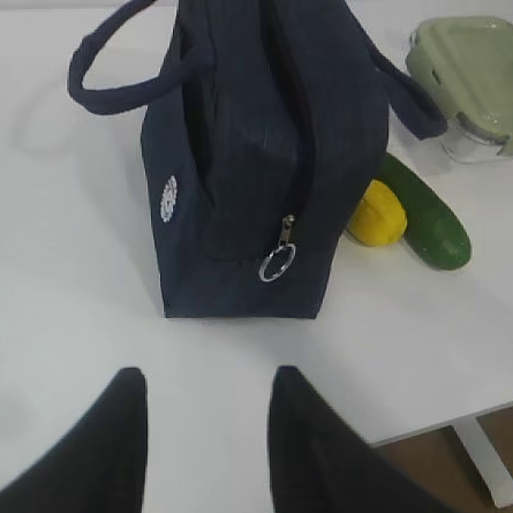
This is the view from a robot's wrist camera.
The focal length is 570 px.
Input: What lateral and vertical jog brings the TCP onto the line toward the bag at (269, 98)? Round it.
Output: To line the gripper up with the bag at (269, 98), it should move 4 cm right and 5 cm up.
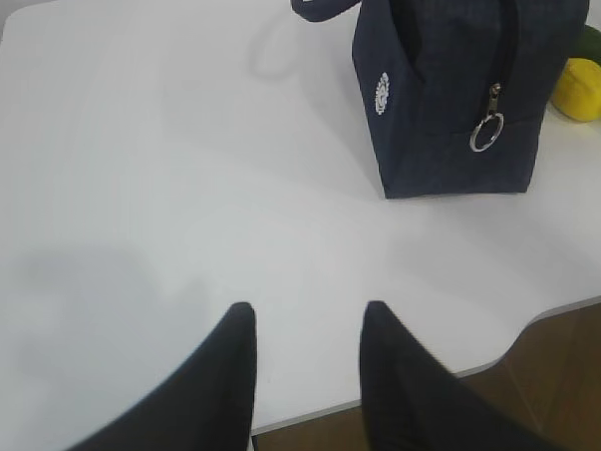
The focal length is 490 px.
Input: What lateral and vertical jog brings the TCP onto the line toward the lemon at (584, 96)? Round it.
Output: To line the gripper up with the lemon at (584, 96), it should move 25 cm right and 1 cm up.
